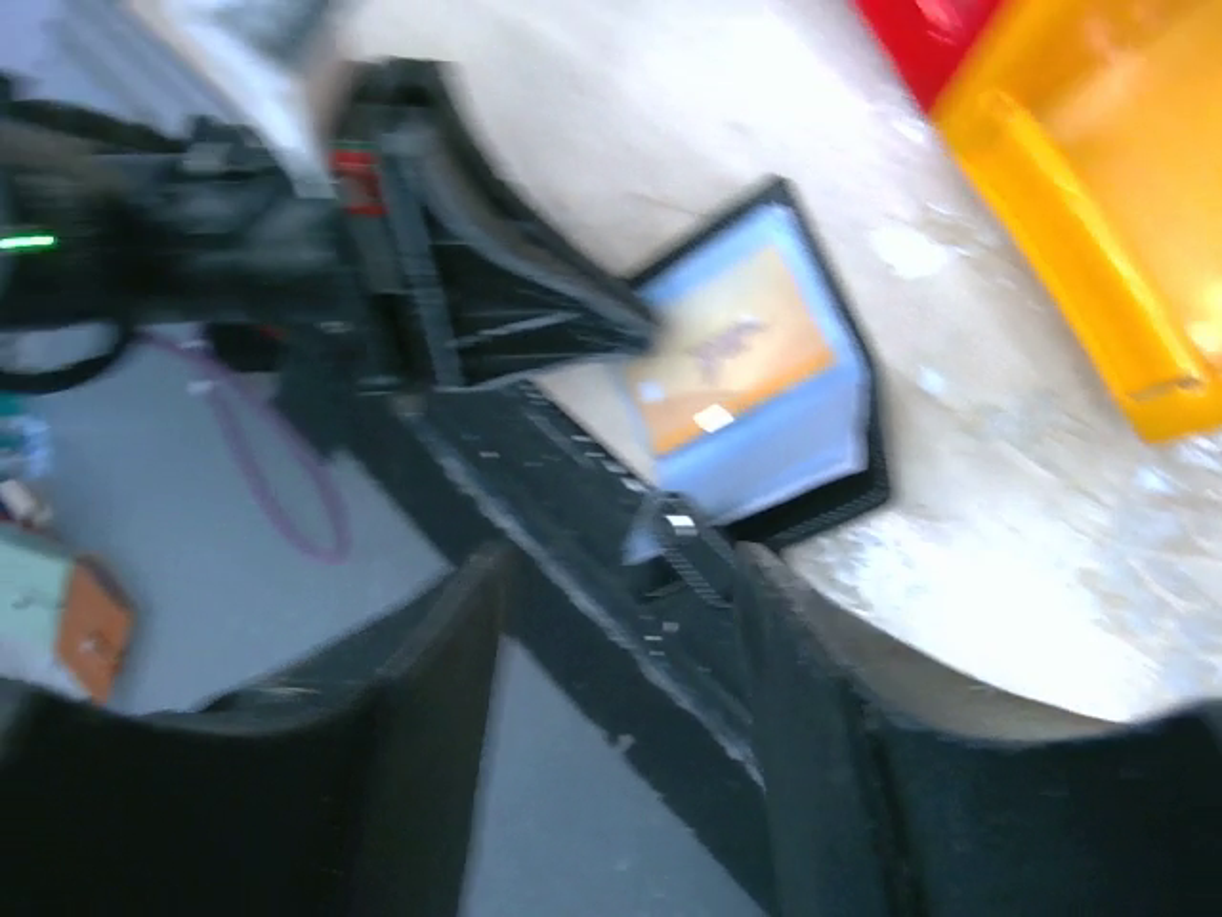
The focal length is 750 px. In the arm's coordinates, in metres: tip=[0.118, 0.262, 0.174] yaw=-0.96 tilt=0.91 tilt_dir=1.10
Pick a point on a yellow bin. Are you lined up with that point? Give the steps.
Yellow bin: pixel (1079, 113)
Going straight down, the gripper lands at: (837, 480)
Gap right in the image ≈ 0.073 m
Gap up in the image ≈ 0.121 m
Image right, in the arm's axes = (cos(yaw), sin(yaw)) = (cos(-0.96), sin(-0.96)) = (0.574, -0.819)
Image up, in the arm's axes = (-sin(yaw), cos(yaw)) = (0.819, 0.574)
Move = gap right × image right + gap up × image up = 0.073 × (0.574, -0.819) + 0.121 × (0.819, 0.574) = (0.141, 0.010) m
New position = tip + move = (0.118, 0.262) + (0.141, 0.010) = (0.259, 0.272) m
Length of the move = √(0.141² + 0.010²) = 0.141 m
Lined up (within 0.02 m)? 0.141 ≥ 0.02, so no
